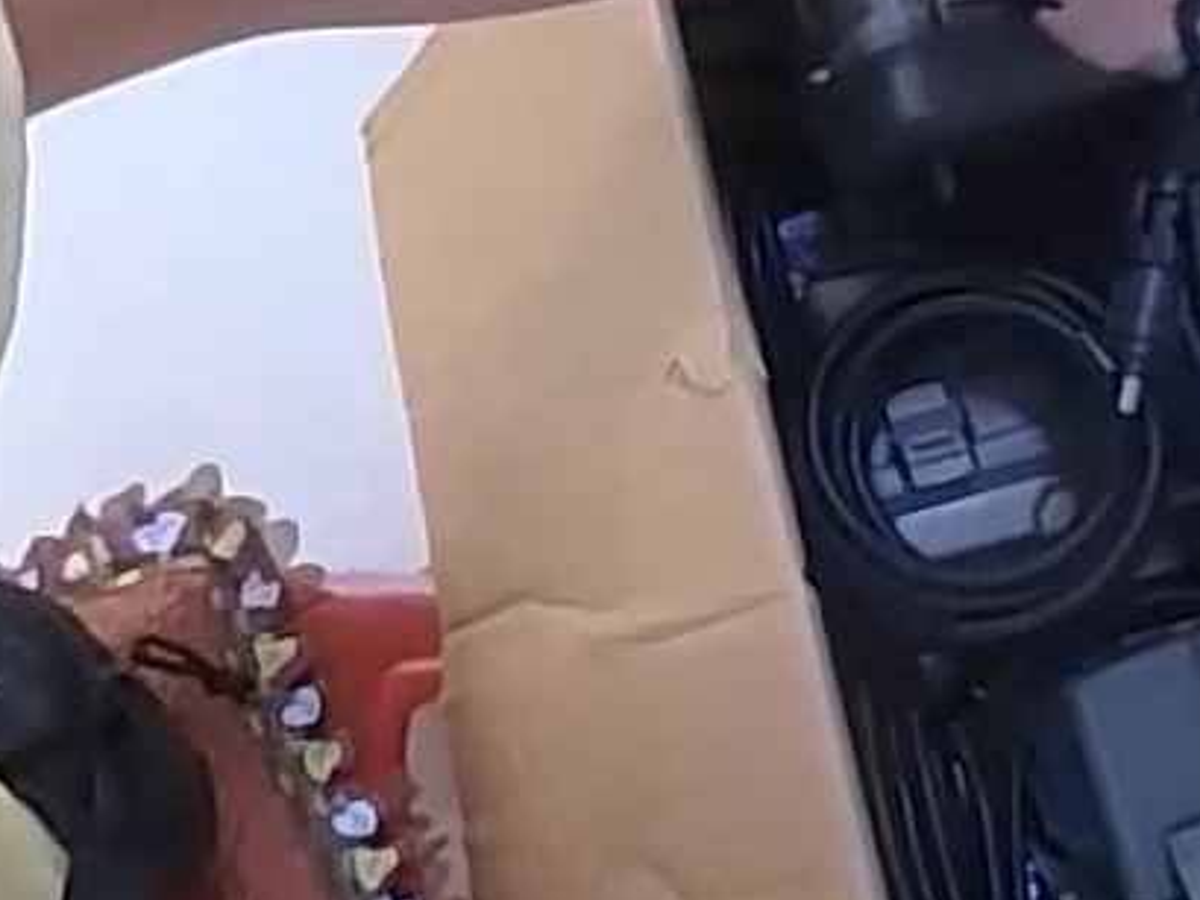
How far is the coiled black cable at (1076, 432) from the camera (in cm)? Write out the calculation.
Endpoints: (974, 268), (974, 650)
Actual span ≈ 11.7 cm
Span in the image = 650 − 268 = 382 px
Focal length ≈ 1650 px
Distance from the camera = focal length × actual span / span in the image = 1650 × 11.7 / 382 = 50.5 cm
